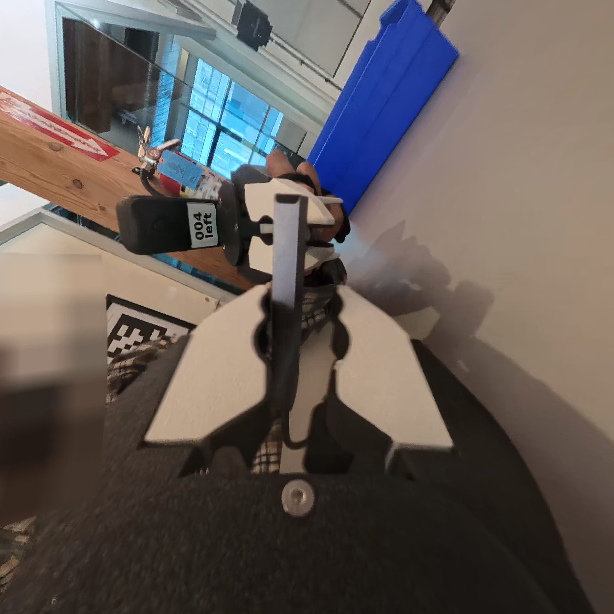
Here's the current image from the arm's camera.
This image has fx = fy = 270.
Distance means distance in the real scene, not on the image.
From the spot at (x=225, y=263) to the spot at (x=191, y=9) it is 473 centimetres.
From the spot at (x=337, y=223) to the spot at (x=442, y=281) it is 10 centimetres.
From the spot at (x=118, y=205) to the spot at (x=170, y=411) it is 20 centimetres.
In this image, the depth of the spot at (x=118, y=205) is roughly 20 centimetres.
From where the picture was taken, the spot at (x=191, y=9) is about 354 centimetres away.
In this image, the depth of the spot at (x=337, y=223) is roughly 25 centimetres.
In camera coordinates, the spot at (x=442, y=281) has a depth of 22 centimetres.
